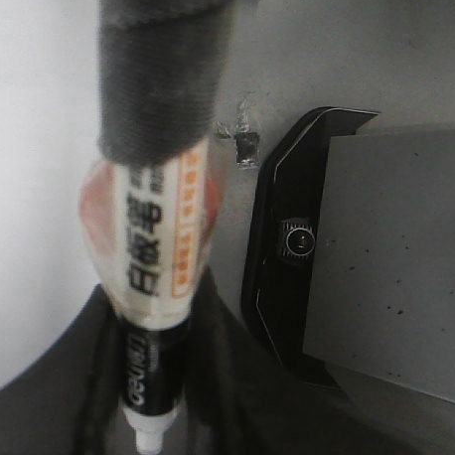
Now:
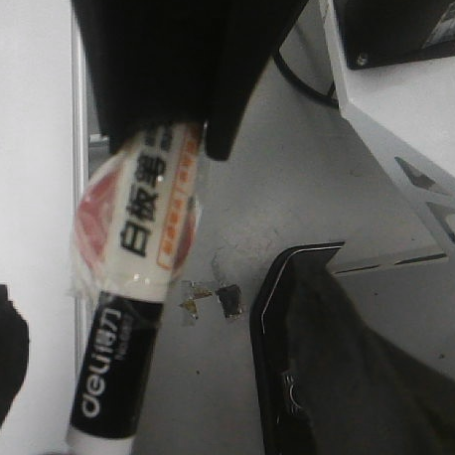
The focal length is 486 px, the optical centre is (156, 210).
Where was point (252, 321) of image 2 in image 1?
[263, 171]
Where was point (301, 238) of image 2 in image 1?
[336, 101]
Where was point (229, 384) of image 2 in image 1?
[225, 224]
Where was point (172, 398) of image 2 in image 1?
hidden
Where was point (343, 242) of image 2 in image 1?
[379, 112]
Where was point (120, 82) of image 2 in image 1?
moved
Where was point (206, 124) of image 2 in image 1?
moved
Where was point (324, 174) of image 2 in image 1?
[381, 37]
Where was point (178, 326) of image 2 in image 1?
hidden
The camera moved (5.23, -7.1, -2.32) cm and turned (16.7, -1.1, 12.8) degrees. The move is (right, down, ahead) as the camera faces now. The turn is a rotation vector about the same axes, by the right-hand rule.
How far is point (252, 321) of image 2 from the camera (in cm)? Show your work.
In image 1: (263, 171)
Lens distortion: small
Corrected for the turn = (263, 171) rotated by (-16.7, 1.1, -12.8) degrees = (279, 289)
Disparity in y = 289 - 321 = -32 px
Pixels from centre = 289 - 210 = 79 px
Depth = (focal length · move down - pixels from centre · move ahead) / disparity = (486 · (-7.1) - 79 · (-2.32)) / (-32) = (-3450.6 - (-183.28)) / (-32) = -3267.32 / (-32) = 102.1 cm
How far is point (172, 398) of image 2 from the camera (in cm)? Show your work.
In image 1: hidden, so can't triangulate
Depth ≈ 102.8 cm
